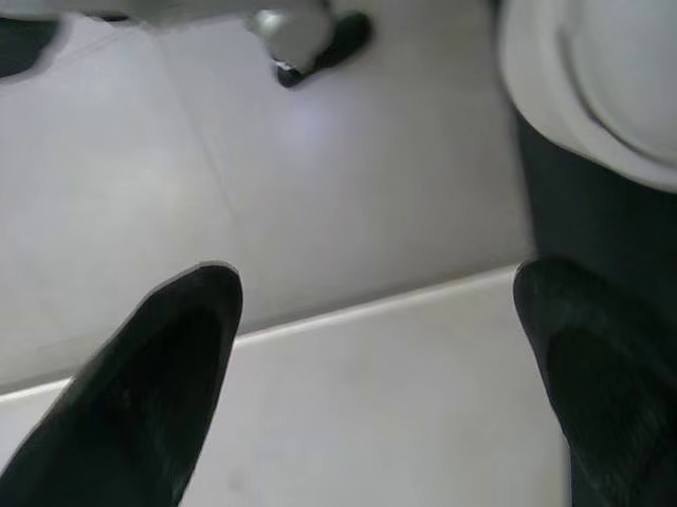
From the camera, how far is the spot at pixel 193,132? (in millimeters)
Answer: Somewhere near 765 millimeters.
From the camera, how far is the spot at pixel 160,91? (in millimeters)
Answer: Somewhere near 745 millimeters.
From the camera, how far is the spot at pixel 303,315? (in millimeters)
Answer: Somewhere near 864 millimeters.
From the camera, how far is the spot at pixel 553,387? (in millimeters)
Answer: Somewhere near 82 millimeters.
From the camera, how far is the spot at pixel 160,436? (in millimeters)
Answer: Somewhere near 66 millimeters.
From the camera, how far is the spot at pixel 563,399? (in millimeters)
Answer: Somewhere near 79 millimeters.
